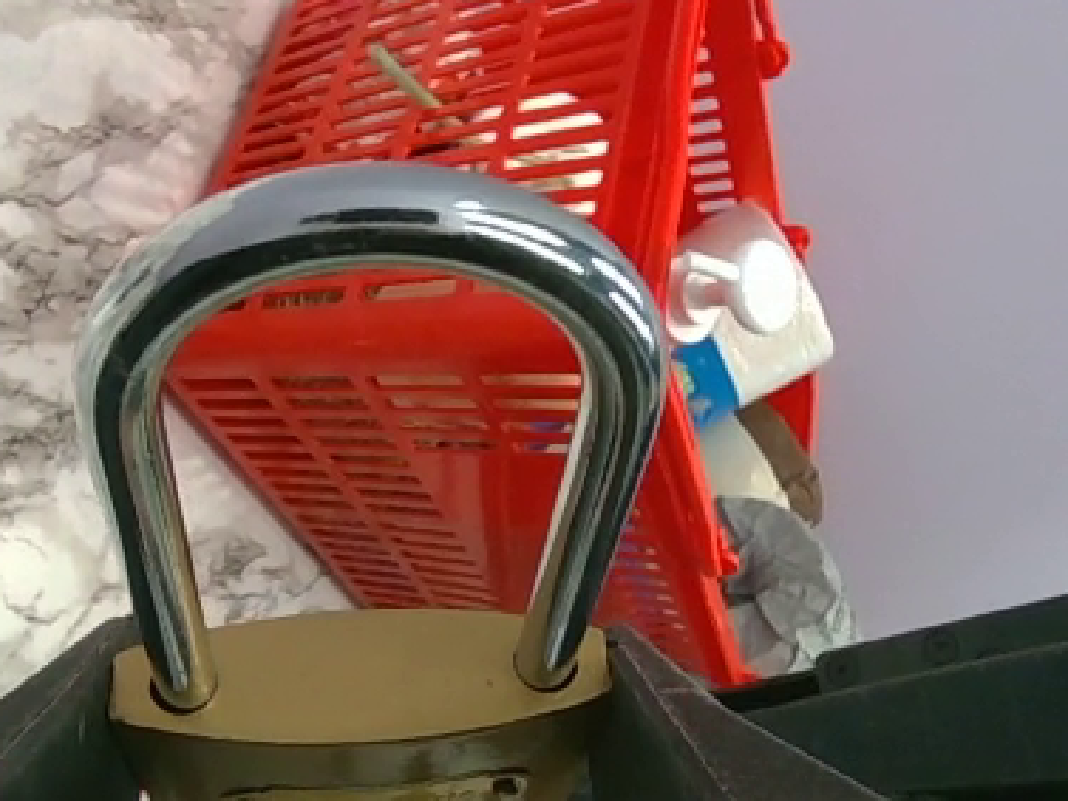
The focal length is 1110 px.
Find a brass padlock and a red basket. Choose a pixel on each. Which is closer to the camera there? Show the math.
Brass padlock: pixel (338, 737), depth ≈ 11.7 cm
Red basket: pixel (584, 29), depth ≈ 44.8 cm
Comparison: 11.7 < 44.8
Closer: brass padlock
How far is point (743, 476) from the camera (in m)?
0.669
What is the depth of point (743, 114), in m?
0.630
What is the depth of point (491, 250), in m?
0.087
